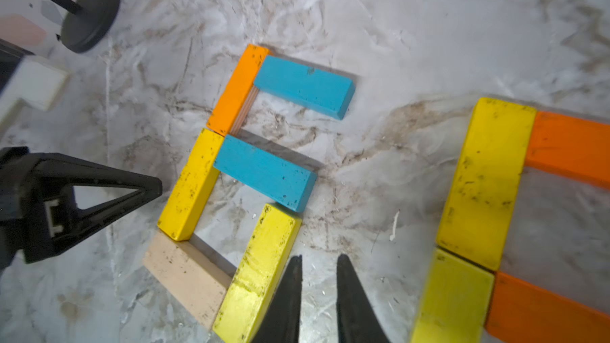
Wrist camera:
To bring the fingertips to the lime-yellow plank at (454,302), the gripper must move 7.1 cm right, 3.9 cm down and 1.0 cm forward.
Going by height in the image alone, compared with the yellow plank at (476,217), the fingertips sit lower.
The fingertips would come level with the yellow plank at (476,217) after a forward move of 3.4 cm.
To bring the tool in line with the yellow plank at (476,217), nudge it right.
